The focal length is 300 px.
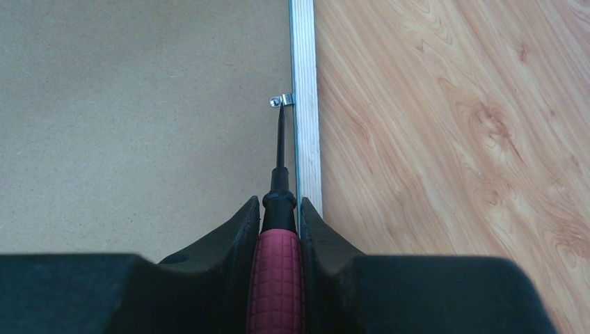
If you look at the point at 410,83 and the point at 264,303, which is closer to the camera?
the point at 264,303

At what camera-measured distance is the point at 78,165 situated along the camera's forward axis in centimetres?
18.8

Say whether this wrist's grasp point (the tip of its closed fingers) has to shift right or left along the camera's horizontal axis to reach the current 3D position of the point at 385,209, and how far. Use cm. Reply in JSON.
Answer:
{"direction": "right", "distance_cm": 7.5}

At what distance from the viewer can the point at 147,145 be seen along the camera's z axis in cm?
19.5

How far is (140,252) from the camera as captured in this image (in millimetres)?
192

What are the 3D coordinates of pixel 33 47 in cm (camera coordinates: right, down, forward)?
(-16.8, -7.6, 19.2)

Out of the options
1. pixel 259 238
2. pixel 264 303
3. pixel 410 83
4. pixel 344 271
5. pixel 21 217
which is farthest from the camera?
pixel 410 83

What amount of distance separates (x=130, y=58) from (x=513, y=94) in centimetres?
29.8

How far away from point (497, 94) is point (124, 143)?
287 mm

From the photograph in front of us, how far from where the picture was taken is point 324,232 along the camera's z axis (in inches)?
3.85

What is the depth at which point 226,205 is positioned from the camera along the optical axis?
20.0 centimetres

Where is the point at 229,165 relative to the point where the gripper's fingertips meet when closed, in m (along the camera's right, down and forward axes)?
(-0.036, -0.019, 0.053)

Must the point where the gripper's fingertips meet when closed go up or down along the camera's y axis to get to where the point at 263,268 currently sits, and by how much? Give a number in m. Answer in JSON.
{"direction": "down", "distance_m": 0.018}

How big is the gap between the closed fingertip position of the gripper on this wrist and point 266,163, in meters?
0.062

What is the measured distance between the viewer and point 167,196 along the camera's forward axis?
19.4cm

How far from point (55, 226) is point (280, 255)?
160 millimetres

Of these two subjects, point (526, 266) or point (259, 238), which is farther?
point (526, 266)

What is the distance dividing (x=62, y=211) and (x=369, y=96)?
22.3 centimetres

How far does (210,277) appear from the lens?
0.206ft

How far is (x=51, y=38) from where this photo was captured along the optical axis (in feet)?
0.633

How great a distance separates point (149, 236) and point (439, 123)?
0.227 m

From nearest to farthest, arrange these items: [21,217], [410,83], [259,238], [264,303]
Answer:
1. [264,303]
2. [259,238]
3. [21,217]
4. [410,83]

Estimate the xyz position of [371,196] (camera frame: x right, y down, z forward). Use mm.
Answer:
(59, 23, 223)

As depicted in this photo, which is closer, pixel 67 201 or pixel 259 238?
pixel 259 238

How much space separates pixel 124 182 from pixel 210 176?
5.4 cm

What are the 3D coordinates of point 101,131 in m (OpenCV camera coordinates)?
(-0.123, -0.022, 0.191)

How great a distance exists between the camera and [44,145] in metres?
0.186
